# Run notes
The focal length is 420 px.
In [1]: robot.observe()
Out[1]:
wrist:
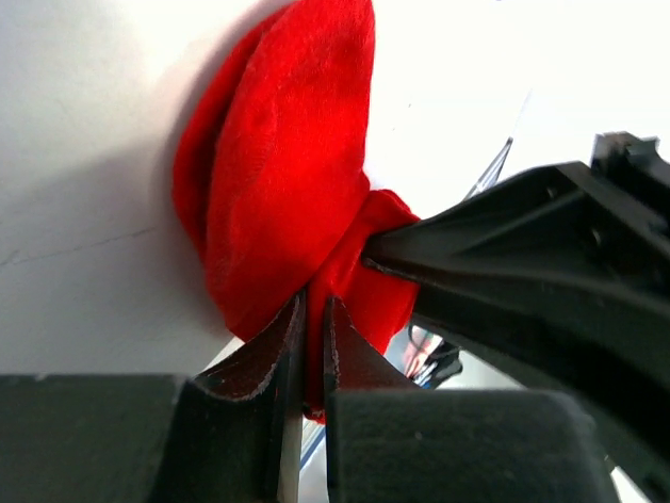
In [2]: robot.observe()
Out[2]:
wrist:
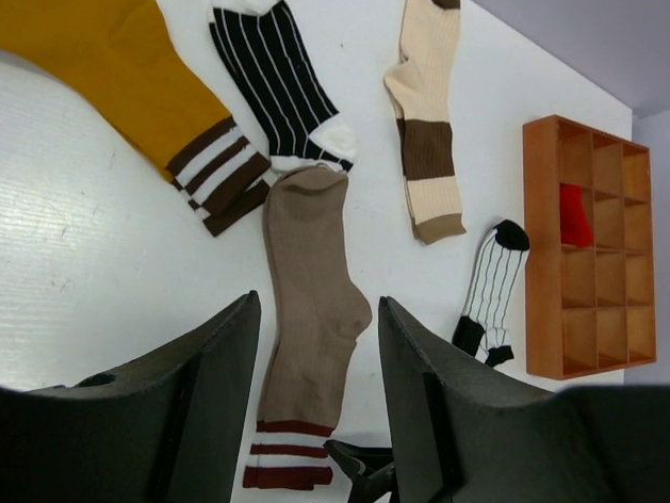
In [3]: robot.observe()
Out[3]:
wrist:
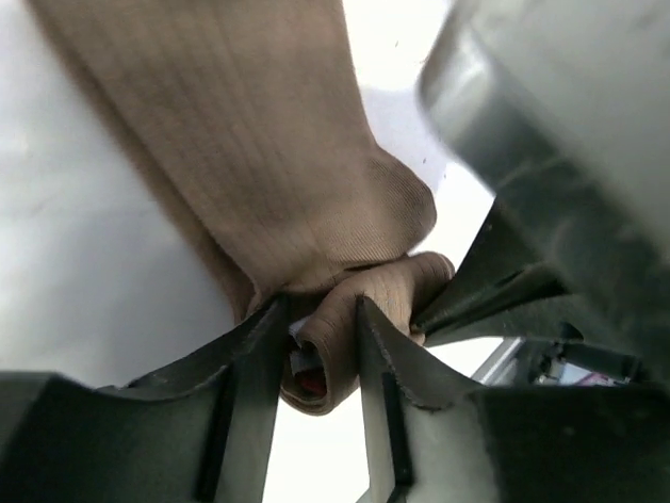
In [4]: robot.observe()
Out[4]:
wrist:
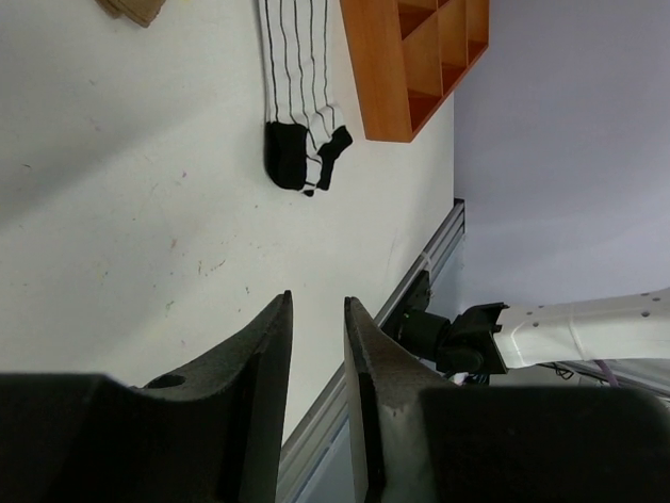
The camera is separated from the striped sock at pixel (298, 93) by 30.5 centimeters.
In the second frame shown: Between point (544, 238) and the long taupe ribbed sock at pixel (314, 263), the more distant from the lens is point (544, 238).
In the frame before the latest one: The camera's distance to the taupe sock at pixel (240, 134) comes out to 12.0 centimeters.
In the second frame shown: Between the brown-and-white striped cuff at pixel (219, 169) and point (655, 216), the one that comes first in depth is the brown-and-white striped cuff at pixel (219, 169).
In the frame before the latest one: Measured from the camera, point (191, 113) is 11.0 centimeters away.
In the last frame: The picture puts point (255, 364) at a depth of 8.6 centimeters.
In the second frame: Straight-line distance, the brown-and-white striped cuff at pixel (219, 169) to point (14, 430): 33.3 centimeters.
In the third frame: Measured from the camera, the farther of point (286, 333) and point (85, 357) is point (286, 333).
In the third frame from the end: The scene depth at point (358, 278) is 43.1 centimeters.
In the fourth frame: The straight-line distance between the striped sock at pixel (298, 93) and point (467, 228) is 56.1 centimeters.
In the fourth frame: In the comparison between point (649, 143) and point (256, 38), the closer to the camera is point (256, 38).
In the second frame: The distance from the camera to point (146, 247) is 33.1 centimeters.
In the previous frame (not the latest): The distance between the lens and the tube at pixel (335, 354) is 13.5 centimeters.
